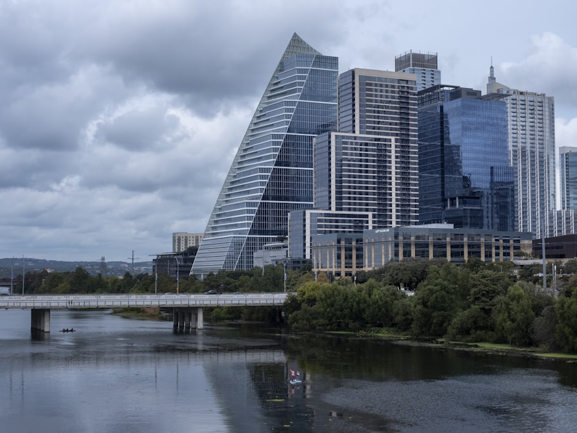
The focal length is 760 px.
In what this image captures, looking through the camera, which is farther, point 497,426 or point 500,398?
point 500,398

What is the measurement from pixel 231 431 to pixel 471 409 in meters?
24.8

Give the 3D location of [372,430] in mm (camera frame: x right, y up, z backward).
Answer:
(7085, -18181, -64865)

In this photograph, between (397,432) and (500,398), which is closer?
(397,432)

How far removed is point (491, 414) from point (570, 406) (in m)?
8.99

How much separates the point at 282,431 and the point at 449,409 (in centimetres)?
1931

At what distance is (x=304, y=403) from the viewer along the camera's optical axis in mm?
76529

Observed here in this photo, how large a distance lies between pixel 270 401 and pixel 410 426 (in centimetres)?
1653

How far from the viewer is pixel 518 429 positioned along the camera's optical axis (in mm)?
66317

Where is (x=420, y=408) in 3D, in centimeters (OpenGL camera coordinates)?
(1288, -1875, -7465)

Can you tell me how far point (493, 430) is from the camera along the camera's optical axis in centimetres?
6609

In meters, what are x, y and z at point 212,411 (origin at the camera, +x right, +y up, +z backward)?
(-7.30, -18.75, -73.33)

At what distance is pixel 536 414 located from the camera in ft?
237

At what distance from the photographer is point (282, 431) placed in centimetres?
6425

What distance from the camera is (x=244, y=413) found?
72126 millimetres

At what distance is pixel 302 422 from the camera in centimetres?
6771

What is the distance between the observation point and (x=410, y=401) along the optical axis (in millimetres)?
78265

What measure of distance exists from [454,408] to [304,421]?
1629 centimetres

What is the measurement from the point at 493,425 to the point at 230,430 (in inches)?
915

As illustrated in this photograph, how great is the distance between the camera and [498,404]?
253 feet
